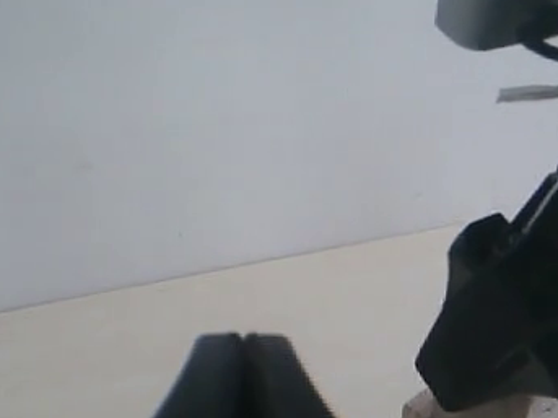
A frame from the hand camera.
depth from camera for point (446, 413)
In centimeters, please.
It's about 31.4 centimeters away.
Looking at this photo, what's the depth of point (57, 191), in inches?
25.2 inches, roughly.
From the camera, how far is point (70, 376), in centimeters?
That's 60.5 centimeters.
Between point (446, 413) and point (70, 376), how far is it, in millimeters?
About 369 millimeters apart.
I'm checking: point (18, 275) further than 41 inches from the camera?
nope
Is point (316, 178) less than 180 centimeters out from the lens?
yep
